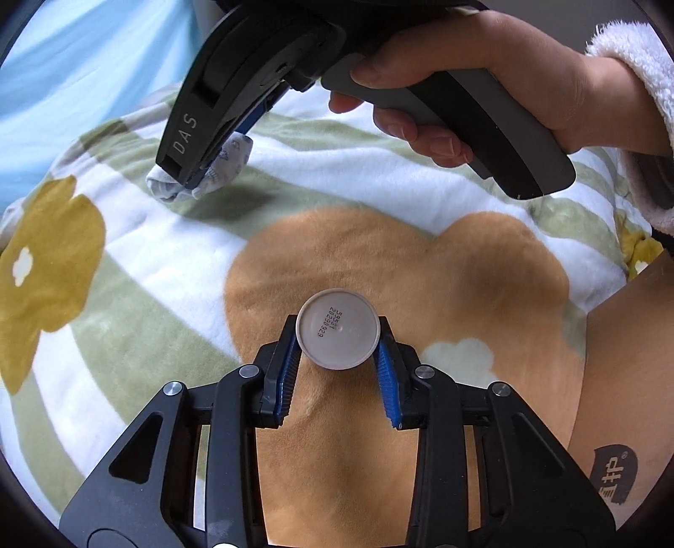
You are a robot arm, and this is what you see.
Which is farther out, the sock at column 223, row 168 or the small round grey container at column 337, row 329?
the sock
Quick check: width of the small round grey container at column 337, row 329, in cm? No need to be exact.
around 3 cm
